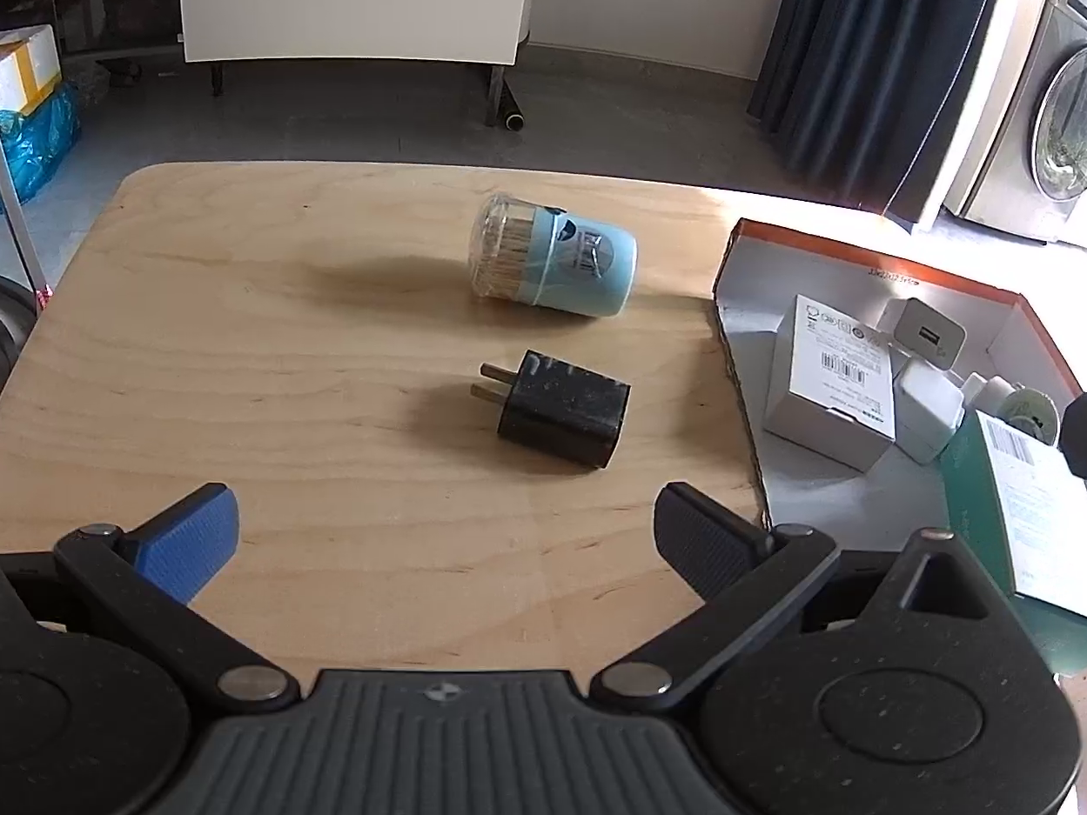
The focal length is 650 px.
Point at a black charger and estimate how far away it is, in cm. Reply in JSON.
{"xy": [562, 404], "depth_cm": 24.0}
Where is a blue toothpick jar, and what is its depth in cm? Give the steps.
Pixel: (553, 266)
Edges: (470, 240), (635, 272)
Size in pixels = √((635 − 470)² + (272 − 240)²) = 168 px
True size ≈ 7.6 cm
Depth = focal length × true size / size in pixels = 650 × 7.6 / 168 = 29.4 cm
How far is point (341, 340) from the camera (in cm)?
28.3
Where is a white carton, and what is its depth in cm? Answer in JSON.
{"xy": [833, 382], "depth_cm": 25.1}
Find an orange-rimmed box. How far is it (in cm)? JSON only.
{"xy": [878, 273], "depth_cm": 30.6}
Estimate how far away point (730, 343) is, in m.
0.301
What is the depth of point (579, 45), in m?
1.489
